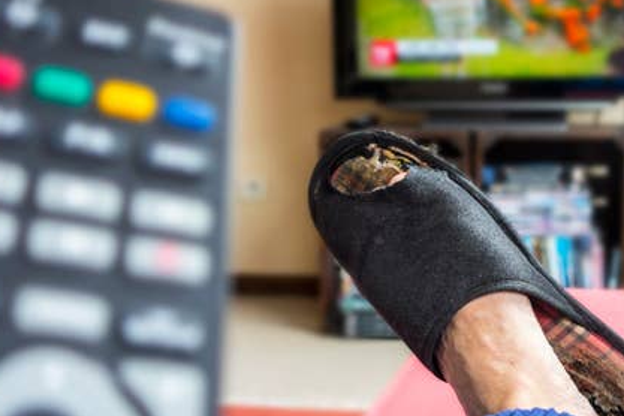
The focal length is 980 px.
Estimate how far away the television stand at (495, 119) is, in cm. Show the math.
Opposite edges: (424, 119), (567, 119)
Actual size: about 33.8 cm
Size in pixels = 567 - 424 = 143 px
Depth = focal length * actual size / size in pixels = 980 * 33.8 / 143 = 231.6 cm
